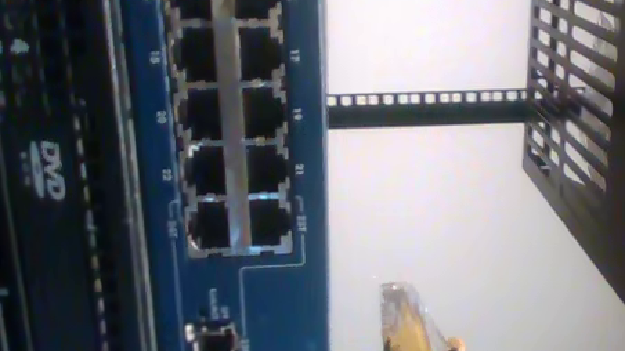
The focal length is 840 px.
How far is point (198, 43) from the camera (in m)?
0.20
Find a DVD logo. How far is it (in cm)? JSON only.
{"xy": [47, 174], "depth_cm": 19.0}
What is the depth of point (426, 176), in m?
3.05
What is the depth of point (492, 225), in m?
3.16
